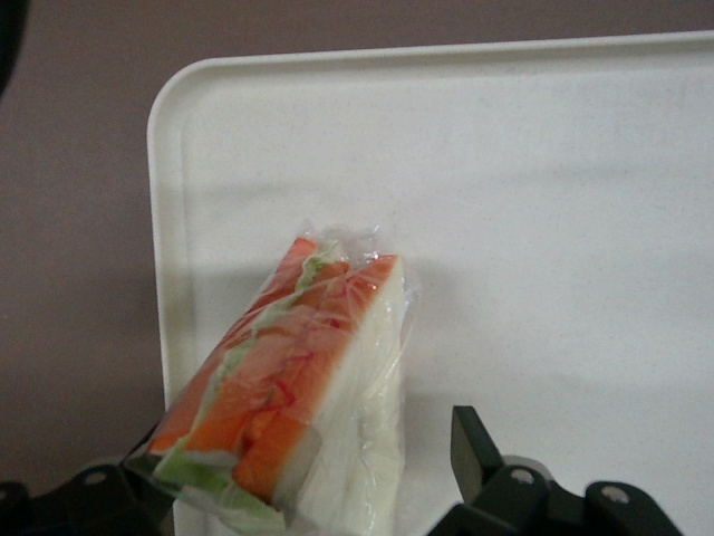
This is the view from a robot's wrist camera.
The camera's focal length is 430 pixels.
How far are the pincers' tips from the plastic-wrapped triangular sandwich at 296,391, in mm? Approximately 51 millimetres.
